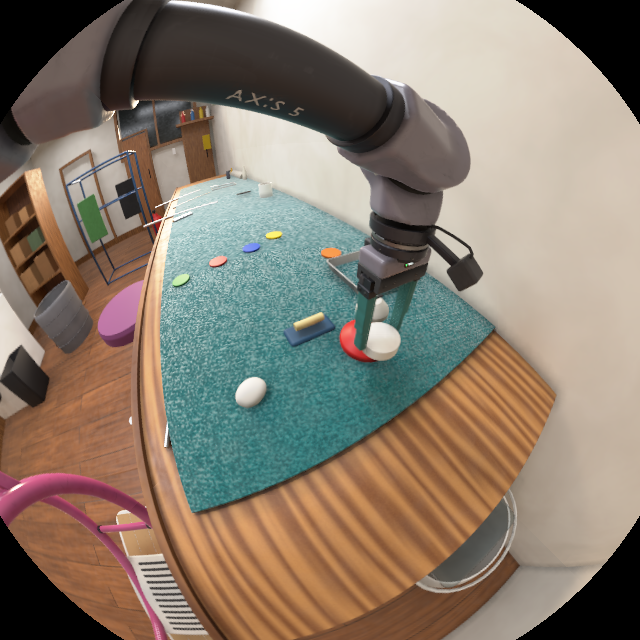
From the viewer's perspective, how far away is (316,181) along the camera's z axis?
0.913m

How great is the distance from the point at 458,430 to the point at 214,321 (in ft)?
1.749

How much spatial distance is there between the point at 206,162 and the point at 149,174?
3.734 ft

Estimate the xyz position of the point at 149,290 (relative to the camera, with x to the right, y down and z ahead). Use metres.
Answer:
(-0.558, -0.097, 0.589)

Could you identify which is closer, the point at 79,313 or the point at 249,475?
the point at 249,475

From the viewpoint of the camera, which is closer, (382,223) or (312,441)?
(382,223)

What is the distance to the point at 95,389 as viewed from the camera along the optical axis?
103.6cm

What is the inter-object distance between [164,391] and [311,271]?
0.459 meters

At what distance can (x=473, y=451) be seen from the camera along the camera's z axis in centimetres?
26.9

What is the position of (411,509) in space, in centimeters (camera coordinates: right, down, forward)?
(12.9, 26.7, 22.1)

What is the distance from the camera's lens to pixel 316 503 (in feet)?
0.783

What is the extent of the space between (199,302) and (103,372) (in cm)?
157.7

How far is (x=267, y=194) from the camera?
1.194m

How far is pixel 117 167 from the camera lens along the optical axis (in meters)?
2.315

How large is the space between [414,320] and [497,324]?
0.235m

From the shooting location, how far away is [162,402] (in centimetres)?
33.7

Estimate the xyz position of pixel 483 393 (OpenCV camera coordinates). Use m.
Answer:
(0.316, 0.142, 0.342)

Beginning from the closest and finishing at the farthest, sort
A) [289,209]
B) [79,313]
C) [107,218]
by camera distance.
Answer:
[289,209] → [79,313] → [107,218]

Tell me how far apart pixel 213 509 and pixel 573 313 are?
0.721 meters

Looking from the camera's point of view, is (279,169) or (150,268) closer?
(150,268)

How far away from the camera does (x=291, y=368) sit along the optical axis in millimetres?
388

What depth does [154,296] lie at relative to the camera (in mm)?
565

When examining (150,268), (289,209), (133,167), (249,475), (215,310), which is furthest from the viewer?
(133,167)
